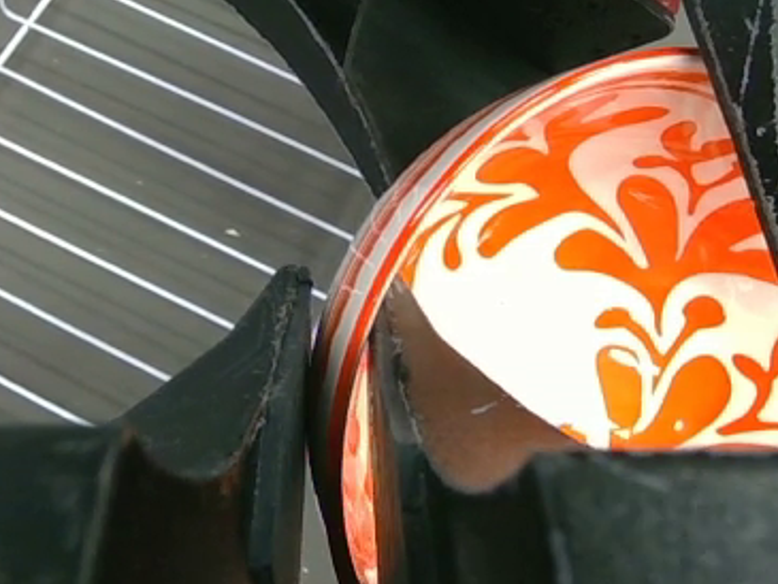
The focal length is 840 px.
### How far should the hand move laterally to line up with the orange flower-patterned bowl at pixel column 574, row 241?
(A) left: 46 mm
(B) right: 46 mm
B

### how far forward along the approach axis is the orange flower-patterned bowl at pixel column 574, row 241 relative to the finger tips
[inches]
0.6 in

